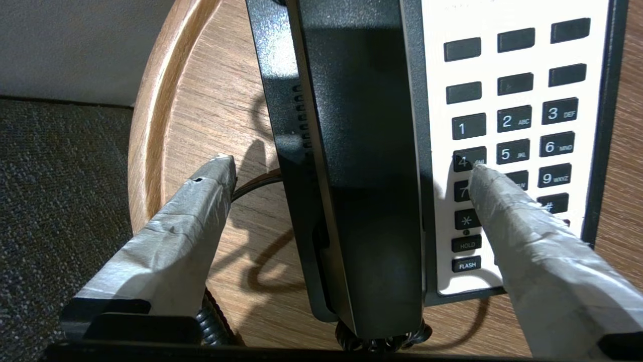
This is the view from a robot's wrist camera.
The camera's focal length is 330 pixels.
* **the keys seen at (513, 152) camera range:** 14 centimeters
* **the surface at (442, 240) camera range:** 16 centimeters
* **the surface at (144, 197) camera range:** 20 centimeters
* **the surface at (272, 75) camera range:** 14 centimeters
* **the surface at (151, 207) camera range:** 20 centimeters
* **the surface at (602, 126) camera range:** 14 centimeters
